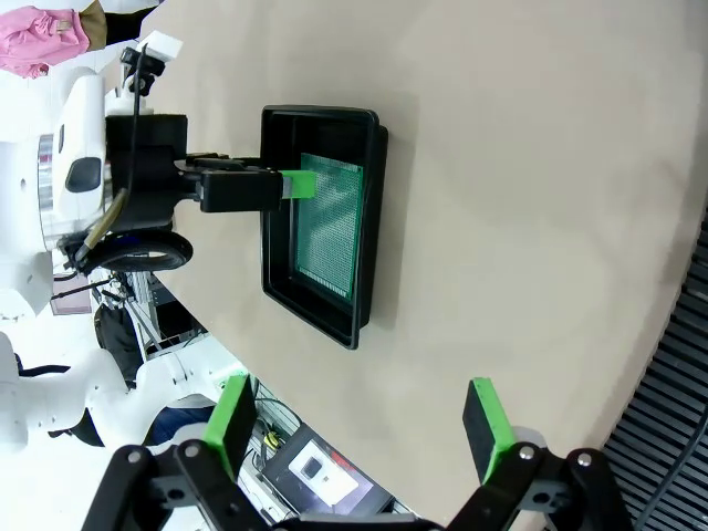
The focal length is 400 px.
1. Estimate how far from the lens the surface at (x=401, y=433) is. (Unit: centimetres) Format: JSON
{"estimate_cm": 35.4}
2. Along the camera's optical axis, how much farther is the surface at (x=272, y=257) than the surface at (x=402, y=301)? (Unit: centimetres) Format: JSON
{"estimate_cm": 8.1}
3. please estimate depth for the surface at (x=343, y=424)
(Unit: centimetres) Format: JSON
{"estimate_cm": 42.1}
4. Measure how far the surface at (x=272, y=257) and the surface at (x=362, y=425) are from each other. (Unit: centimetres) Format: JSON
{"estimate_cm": 19.8}
